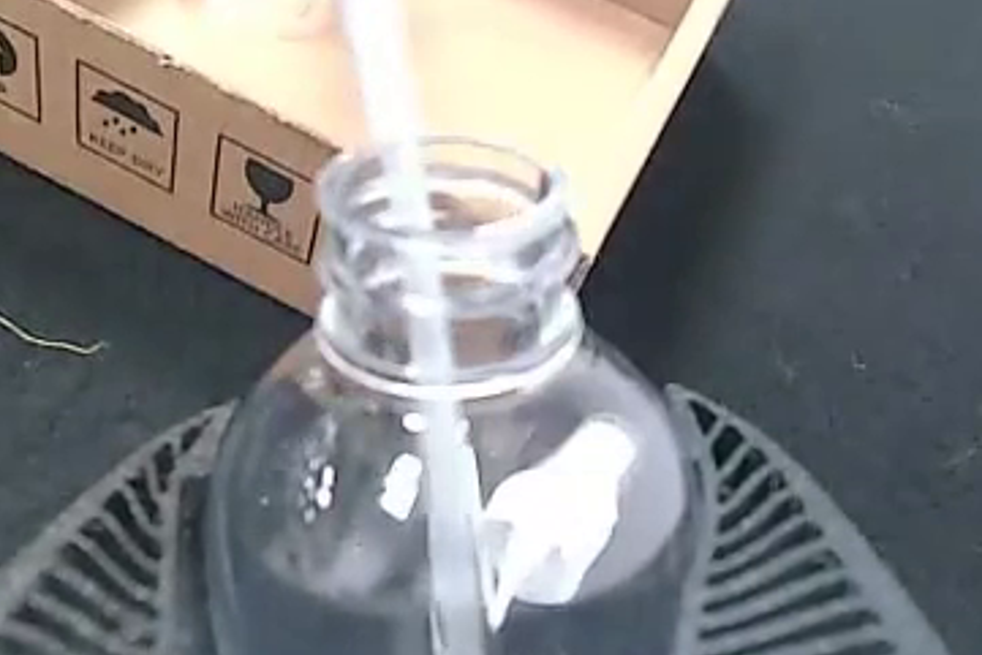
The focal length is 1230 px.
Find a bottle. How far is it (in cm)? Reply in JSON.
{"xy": [316, 539], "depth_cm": 10.1}
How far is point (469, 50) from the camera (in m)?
0.308
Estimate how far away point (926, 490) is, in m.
0.253
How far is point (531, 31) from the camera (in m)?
0.318
